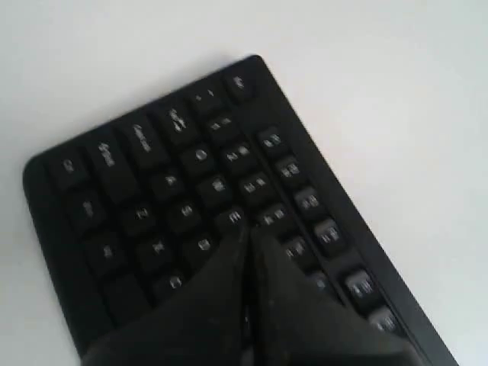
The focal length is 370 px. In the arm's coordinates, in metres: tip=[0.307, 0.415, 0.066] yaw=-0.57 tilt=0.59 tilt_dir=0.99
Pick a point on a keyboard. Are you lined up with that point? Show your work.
Keyboard: at (134, 200)
Where the gripper would land: (242, 266)
Gap right in the image ≈ -0.053 m
Gap up in the image ≈ 0.031 m
Image right, in the arm's axes = (cos(yaw), sin(yaw)) = (cos(-0.57), sin(-0.57)) = (0.842, -0.540)
Image up, in the arm's axes = (-sin(yaw), cos(yaw)) = (0.540, 0.842)
Move = gap right × image right + gap up × image up = -0.053 × (0.842, -0.540) + 0.031 × (0.540, 0.842) = (-0.028, 0.055) m
Goal = tip + move = (0.307, 0.415) + (-0.028, 0.055) = (0.279, 0.470) m
Length of the move = √((-0.028)² + 0.055²) = 0.062 m
Lined up (within 0.02 m)? 0.062 ≥ 0.02, so no
